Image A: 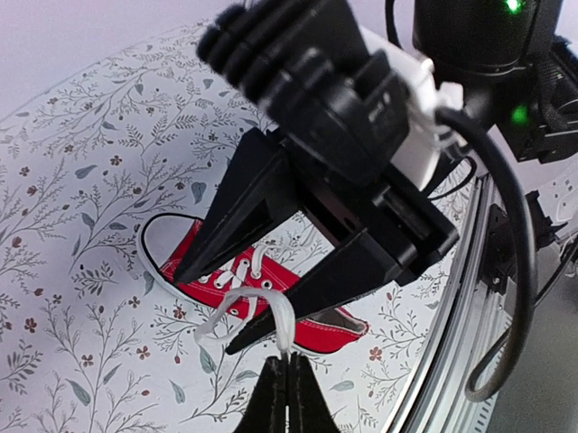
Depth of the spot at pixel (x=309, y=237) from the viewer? 38.7 centimetres.
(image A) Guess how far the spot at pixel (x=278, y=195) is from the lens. 14.4 centimetres.
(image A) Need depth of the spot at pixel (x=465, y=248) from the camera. 45.8 centimetres.
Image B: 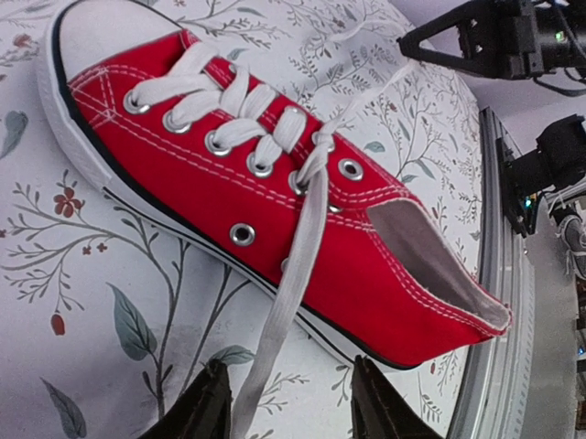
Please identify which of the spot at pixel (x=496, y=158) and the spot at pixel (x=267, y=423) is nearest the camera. The spot at pixel (x=267, y=423).
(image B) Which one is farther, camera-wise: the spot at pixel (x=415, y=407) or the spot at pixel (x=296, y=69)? The spot at pixel (x=296, y=69).
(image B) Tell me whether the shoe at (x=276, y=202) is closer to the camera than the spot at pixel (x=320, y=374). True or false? True.
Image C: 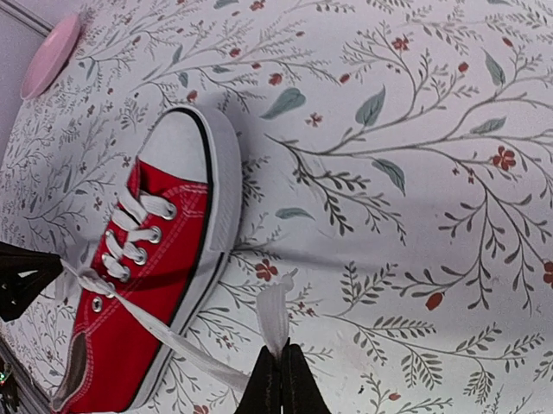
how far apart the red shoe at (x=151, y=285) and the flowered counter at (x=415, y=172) 16.7 centimetres.
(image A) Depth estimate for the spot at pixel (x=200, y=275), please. 14.1 centimetres.
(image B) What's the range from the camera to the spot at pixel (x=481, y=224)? 29.9 centimetres.
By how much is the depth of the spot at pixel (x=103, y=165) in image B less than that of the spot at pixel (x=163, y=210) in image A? 25.8 centimetres.
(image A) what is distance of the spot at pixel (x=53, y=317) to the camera 25.0 centimetres.
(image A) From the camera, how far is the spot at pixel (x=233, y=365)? 28.6 centimetres.
